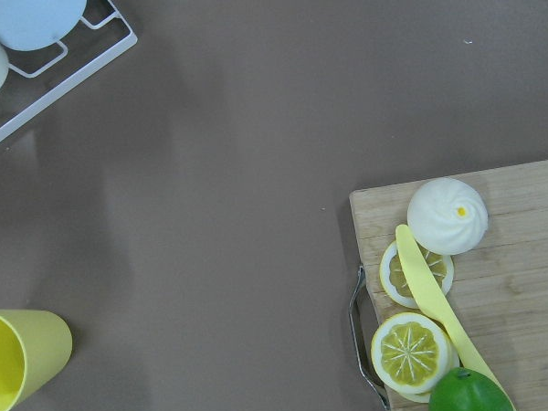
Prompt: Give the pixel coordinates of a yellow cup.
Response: (10, 364)

